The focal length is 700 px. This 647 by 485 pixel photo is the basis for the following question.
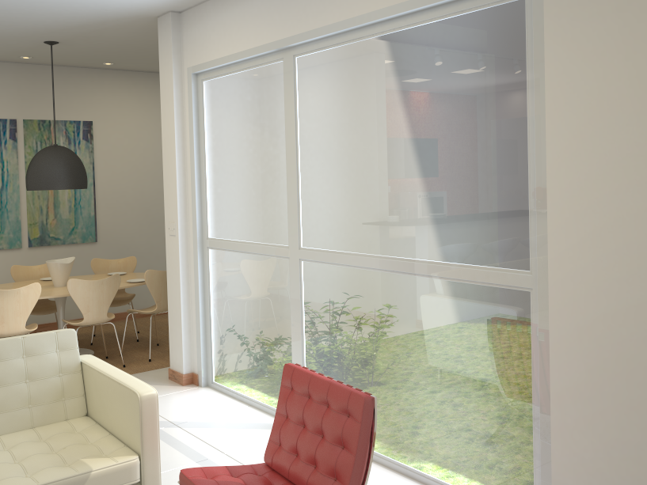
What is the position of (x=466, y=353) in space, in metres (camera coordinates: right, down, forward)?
(0.75, 0.58, 3.76)

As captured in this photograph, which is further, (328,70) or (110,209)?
(110,209)

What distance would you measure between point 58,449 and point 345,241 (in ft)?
6.64

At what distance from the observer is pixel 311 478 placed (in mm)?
3217

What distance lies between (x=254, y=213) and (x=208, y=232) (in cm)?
74

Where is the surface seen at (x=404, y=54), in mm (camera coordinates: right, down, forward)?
(457, -1062, 3927)

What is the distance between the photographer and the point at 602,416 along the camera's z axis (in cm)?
311

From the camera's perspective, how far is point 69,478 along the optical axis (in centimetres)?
320

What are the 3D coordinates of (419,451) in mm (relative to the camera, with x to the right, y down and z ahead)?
(546, 1192, 4105)

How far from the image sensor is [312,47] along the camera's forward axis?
14.9ft

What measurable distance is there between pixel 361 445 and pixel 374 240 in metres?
1.49

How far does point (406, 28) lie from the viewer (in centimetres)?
389

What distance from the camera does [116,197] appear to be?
346 inches

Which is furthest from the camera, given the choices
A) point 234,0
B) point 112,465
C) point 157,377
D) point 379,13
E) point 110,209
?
point 110,209

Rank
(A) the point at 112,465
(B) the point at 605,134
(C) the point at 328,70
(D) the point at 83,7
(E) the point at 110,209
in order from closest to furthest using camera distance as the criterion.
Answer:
1. (B) the point at 605,134
2. (A) the point at 112,465
3. (C) the point at 328,70
4. (D) the point at 83,7
5. (E) the point at 110,209

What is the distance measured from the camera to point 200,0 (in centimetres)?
547

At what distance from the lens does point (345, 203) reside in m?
4.43

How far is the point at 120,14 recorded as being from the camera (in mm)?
5842

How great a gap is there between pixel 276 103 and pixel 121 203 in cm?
454

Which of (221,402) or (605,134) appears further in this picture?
(221,402)

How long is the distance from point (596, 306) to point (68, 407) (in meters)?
2.81

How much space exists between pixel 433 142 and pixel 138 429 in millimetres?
2122
